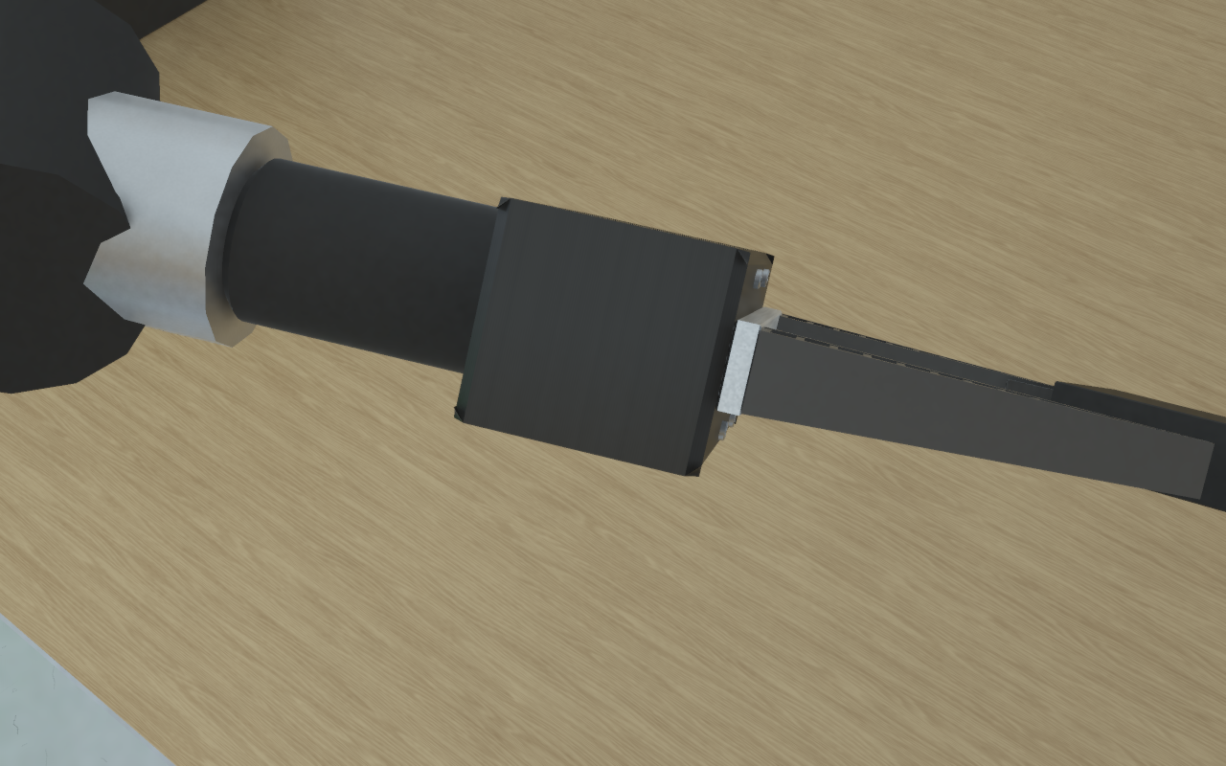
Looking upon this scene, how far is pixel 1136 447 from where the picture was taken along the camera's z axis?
36.9 centimetres

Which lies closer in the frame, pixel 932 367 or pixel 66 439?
pixel 932 367

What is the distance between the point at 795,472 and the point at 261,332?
687 mm

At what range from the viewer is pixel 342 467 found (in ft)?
6.168

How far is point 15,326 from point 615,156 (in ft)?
6.067

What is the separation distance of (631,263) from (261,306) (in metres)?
0.114

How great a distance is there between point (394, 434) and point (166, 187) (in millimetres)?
1506

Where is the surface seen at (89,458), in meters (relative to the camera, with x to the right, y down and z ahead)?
(-0.604, 0.087, 1.911)

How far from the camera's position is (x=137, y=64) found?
46.7 centimetres

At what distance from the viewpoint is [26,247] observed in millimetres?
416

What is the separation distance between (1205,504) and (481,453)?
1.515 metres

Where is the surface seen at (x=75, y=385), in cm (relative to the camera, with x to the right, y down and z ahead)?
(-64.8, 0.3, 199.6)

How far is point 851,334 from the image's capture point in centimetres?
46.6

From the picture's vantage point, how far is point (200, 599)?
5.769ft

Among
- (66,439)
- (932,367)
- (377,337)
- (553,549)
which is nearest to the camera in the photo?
(377,337)

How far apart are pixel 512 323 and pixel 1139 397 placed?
0.569 feet

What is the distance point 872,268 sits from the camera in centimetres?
206.8

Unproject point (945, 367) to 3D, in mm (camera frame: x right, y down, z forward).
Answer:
(93, -4, 463)

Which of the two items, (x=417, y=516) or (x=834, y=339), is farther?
(x=417, y=516)

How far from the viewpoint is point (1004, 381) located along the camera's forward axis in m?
0.461

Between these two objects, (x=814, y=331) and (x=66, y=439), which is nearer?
(x=814, y=331)

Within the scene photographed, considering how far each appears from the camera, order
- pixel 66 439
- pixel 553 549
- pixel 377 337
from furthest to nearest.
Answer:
pixel 66 439 > pixel 553 549 > pixel 377 337

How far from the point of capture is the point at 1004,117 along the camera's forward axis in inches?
89.33
